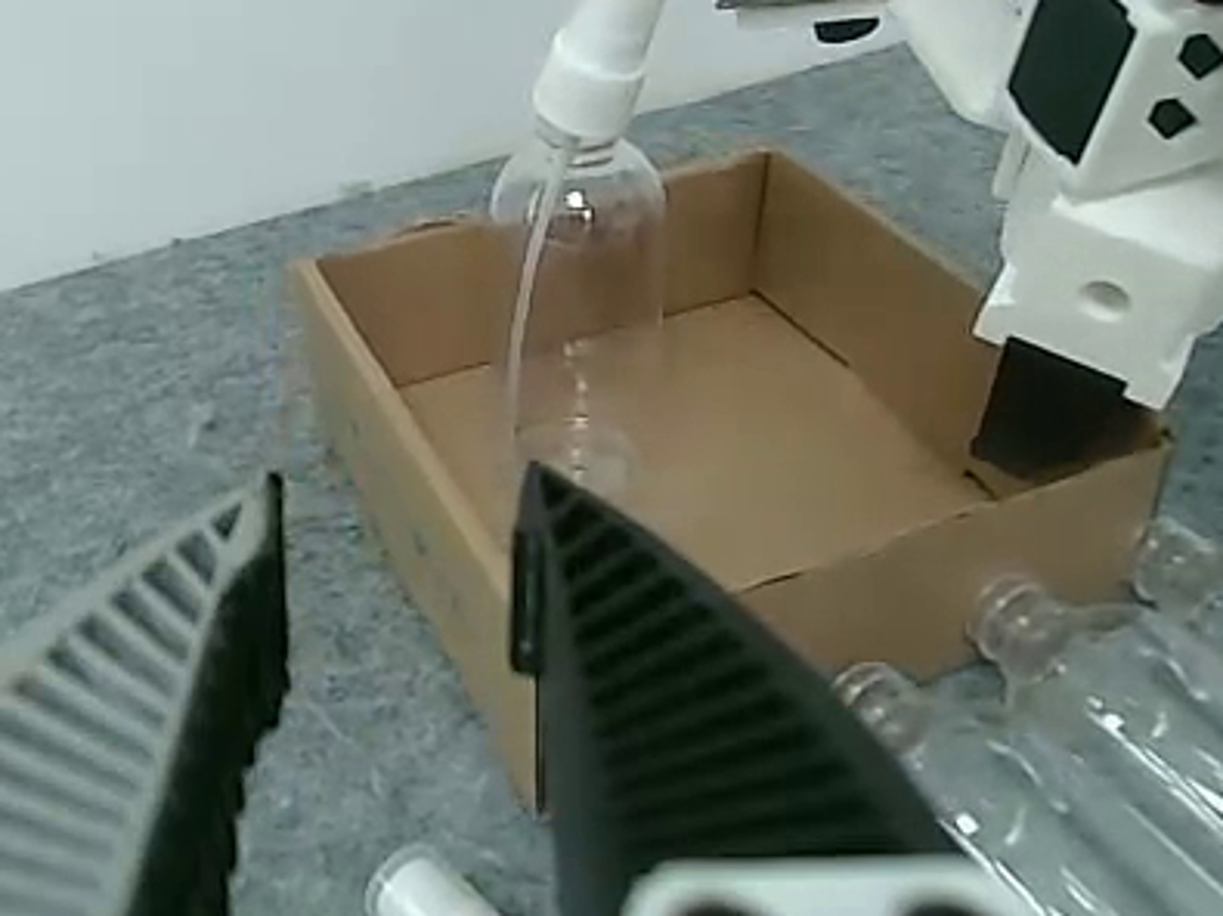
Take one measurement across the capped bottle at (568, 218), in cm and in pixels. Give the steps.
True span ≈ 4.1 cm
Endpoints: (490, 217), (663, 220)
Apparent span = √((663 − 490)² + (220 − 217)²) = 173 px
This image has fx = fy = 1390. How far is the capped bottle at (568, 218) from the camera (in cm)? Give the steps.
Depth = focal length × true span ÷ apparent span = 1390 × 4.1 ÷ 173 = 32.9 cm
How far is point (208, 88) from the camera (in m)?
0.496
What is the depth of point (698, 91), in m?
0.593
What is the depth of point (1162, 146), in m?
0.264
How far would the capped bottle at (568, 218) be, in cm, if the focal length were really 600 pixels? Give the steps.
Depth = focal length × true span ÷ apparent span = 600 × 4.1 ÷ 173 = 14.2 cm
